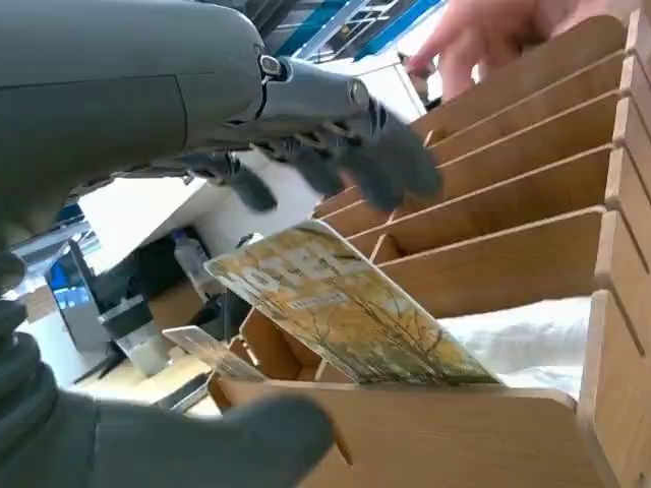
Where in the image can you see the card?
[348,306]

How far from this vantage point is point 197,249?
989 mm

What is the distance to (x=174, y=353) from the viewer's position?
2.736ft

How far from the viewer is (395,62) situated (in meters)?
0.55

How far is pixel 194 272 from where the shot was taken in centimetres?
98.0

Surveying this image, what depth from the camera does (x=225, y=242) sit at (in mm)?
948

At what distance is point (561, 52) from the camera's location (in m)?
0.21

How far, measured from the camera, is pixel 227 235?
932 mm
